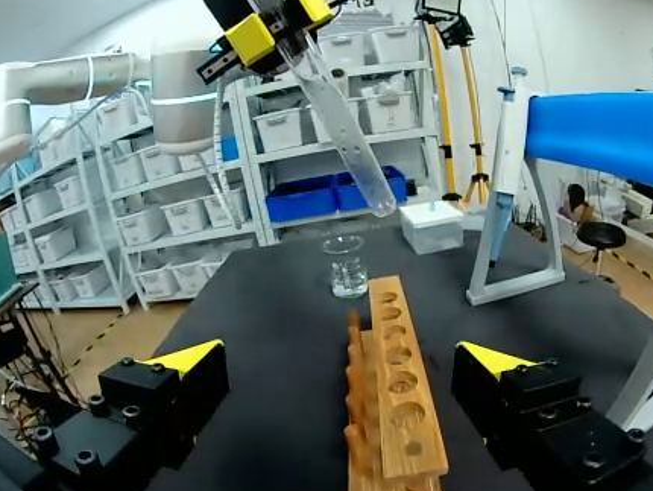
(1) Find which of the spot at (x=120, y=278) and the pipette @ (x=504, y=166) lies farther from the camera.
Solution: spot at (x=120, y=278)
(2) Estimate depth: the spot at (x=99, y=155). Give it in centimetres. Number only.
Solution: 188.4
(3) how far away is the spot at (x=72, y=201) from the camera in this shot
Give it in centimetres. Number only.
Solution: 196.3
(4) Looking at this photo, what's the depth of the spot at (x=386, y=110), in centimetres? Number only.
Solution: 170.7
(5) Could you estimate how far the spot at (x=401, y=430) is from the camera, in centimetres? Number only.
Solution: 16.2
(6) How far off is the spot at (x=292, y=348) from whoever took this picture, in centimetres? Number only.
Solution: 40.2
